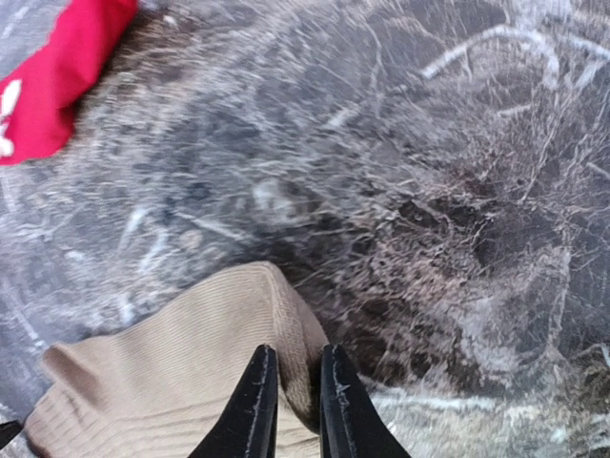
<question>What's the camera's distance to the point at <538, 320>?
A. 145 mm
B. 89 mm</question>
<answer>B</answer>
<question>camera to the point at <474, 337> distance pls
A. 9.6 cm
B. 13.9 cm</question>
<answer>A</answer>
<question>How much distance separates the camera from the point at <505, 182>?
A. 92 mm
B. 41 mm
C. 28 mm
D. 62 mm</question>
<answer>A</answer>
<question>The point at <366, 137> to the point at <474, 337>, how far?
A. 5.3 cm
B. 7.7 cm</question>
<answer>B</answer>
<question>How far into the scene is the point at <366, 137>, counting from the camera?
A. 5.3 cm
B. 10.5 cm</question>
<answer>B</answer>
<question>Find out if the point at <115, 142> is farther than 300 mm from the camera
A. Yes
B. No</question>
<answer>B</answer>
